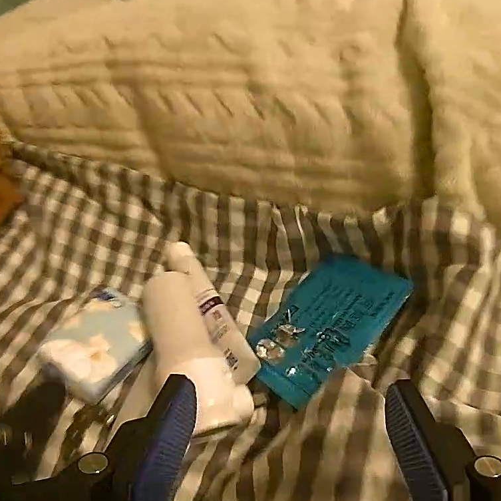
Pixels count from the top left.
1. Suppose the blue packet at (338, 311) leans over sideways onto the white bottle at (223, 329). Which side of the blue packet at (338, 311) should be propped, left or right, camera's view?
Left.
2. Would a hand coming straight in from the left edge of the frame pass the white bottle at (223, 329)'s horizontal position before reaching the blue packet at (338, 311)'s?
Yes.
